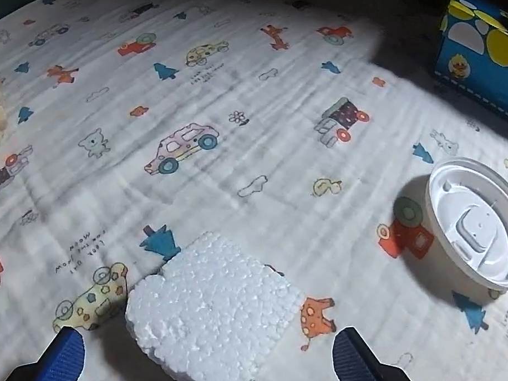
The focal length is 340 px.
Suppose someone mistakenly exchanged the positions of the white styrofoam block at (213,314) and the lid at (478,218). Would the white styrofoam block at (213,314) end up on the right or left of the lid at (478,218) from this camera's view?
right

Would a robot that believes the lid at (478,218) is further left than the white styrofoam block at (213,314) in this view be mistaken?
yes

